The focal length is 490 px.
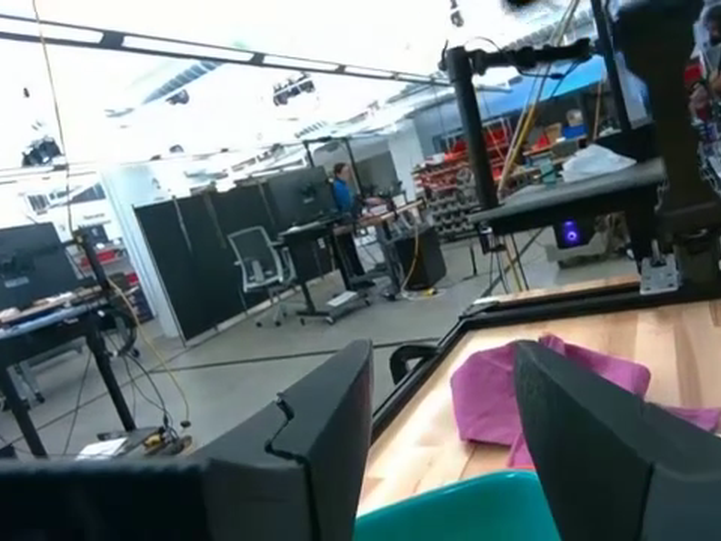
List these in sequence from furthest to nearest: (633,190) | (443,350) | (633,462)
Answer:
(633,190)
(443,350)
(633,462)

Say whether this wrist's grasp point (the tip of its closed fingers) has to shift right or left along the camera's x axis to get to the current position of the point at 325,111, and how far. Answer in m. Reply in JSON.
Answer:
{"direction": "left", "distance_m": 0.386}

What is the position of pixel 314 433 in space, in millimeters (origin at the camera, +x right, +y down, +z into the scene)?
(-6, 22, 65)

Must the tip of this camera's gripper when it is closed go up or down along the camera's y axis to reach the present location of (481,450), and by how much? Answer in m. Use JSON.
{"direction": "down", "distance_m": 0.157}

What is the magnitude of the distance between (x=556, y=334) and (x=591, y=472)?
0.667 metres

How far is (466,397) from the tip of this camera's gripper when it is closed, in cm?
45.7

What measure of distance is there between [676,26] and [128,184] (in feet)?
16.532

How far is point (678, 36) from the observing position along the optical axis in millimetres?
498

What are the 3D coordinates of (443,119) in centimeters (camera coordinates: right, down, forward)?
(90.2, -161.7, 517.2)

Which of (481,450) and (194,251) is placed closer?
(481,450)

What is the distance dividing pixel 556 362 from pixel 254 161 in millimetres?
5558

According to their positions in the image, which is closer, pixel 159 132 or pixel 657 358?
pixel 657 358

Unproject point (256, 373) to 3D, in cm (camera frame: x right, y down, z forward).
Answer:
(-72.3, 72.3, 347.4)

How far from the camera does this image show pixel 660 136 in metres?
0.568

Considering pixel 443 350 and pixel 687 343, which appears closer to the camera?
pixel 687 343

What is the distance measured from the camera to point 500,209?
112.6 cm

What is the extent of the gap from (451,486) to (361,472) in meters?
0.232

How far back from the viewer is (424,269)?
13.838 feet

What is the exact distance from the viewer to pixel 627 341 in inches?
23.10

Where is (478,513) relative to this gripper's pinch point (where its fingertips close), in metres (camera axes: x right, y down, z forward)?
(0.052, 0.127, 0.179)

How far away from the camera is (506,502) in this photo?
280 mm

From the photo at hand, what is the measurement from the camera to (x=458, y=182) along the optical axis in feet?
15.633

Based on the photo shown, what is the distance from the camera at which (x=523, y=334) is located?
726 millimetres

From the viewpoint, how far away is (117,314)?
2927 mm

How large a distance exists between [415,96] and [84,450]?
4.313 m

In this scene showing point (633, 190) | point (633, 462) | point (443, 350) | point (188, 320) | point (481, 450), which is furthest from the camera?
point (188, 320)

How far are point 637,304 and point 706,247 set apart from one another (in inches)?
4.63
